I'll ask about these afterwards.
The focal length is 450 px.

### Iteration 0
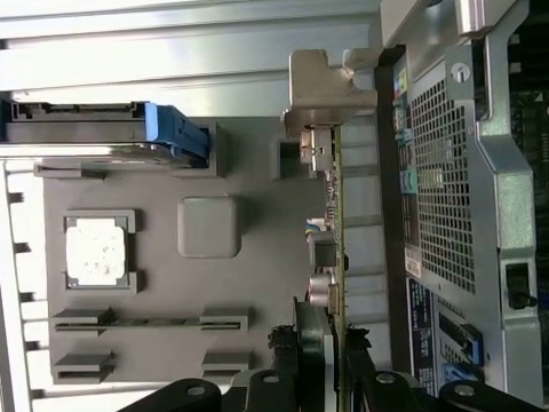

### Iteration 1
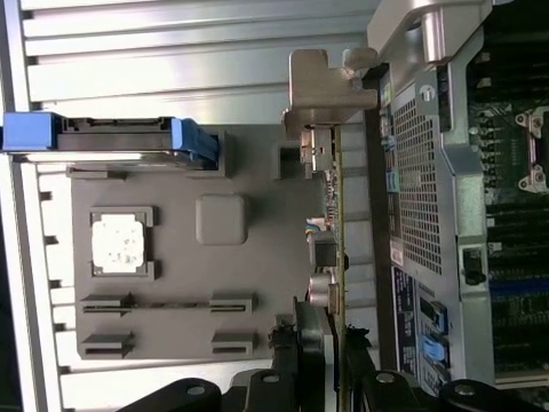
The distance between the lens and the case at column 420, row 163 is 0.287 m.
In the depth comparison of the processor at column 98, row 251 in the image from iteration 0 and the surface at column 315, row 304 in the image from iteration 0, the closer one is the surface at column 315, row 304 in the image from iteration 0.
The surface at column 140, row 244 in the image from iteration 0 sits 0.355 m from the camera.
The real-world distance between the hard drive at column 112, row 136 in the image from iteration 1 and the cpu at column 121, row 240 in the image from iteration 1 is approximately 0.159 m.
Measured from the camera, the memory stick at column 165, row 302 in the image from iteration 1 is 0.402 m away.
